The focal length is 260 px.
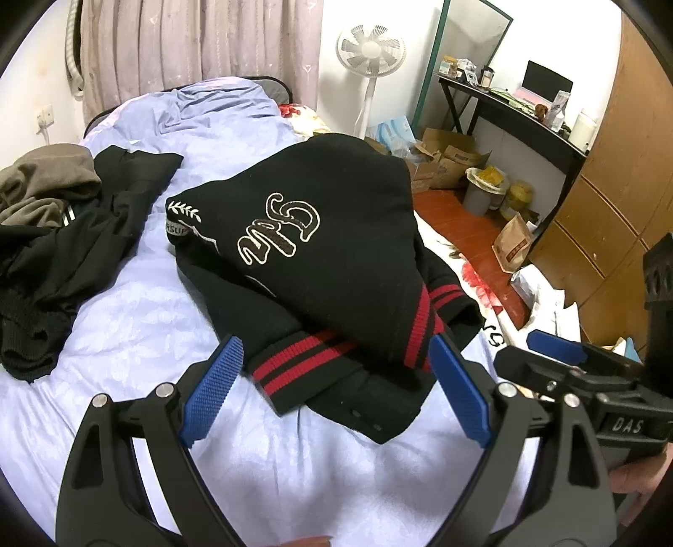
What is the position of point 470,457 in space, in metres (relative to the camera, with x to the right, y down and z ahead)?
(0.153, 0.206, 0.209)

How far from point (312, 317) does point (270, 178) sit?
0.873 ft

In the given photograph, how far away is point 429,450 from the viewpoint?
216mm

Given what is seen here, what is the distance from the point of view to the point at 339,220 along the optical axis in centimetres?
35.2

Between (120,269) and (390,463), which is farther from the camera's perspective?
(120,269)

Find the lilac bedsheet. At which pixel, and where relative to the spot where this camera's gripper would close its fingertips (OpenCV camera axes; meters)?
(147,337), offset (-0.239, 0.045, 0.130)

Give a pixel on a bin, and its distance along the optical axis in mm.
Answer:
(480,189), 1498 mm

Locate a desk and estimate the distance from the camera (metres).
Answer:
[505, 105], 0.978 metres

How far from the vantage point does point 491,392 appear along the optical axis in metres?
0.069

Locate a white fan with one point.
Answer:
(370, 55)

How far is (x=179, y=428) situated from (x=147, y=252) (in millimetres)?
430

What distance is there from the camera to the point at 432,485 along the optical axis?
0.611 ft

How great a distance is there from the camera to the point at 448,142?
1673 mm

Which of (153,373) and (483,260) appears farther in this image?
(483,260)

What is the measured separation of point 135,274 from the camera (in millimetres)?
326

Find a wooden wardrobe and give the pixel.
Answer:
(623,168)

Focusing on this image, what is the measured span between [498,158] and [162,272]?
2206mm

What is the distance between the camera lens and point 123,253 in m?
0.334

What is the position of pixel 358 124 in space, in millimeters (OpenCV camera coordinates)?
(161, -1061, 1608)

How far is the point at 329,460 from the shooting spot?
203 mm

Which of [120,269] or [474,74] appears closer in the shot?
[120,269]

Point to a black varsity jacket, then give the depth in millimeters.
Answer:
[337, 236], 323 millimeters

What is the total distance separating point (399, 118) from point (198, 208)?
1.887 metres
